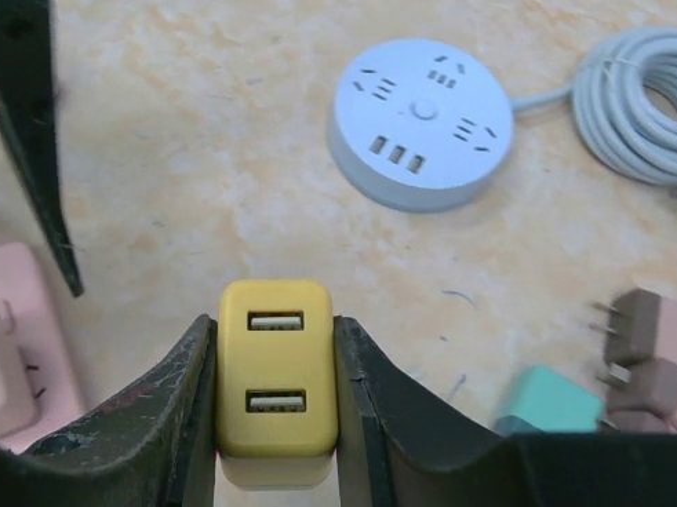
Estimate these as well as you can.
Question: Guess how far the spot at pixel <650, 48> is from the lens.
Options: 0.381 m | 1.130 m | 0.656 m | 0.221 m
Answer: 0.381 m

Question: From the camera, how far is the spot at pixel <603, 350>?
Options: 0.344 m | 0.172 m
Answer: 0.344 m

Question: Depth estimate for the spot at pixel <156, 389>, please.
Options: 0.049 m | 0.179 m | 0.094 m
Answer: 0.094 m

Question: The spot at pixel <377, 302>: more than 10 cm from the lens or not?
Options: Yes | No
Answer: Yes

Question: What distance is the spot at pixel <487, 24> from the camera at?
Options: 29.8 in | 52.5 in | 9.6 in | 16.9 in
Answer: 16.9 in

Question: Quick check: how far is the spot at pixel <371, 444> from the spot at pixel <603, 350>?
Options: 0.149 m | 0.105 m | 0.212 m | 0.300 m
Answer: 0.300 m

